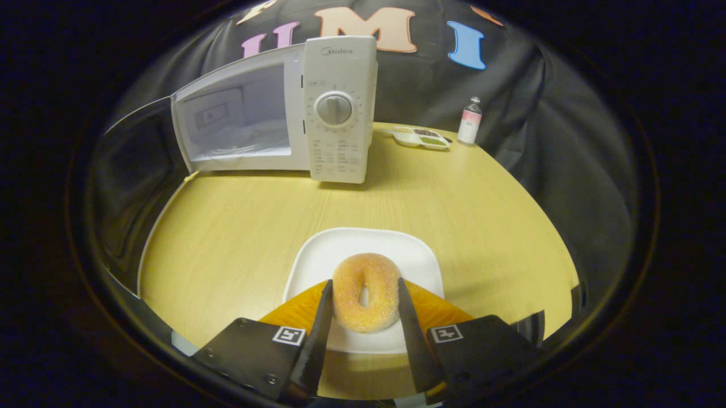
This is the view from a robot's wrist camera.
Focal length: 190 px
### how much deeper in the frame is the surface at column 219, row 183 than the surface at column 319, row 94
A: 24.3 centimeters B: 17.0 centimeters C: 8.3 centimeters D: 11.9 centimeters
D: 11.9 centimeters

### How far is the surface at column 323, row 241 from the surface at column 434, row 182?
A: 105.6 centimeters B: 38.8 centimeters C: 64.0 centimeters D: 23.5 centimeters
D: 23.5 centimeters

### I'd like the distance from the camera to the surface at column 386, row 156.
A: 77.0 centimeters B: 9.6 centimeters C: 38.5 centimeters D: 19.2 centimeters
C: 38.5 centimeters

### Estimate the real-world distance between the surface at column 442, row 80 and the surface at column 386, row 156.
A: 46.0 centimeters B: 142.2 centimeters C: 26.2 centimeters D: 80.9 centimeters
A: 46.0 centimeters

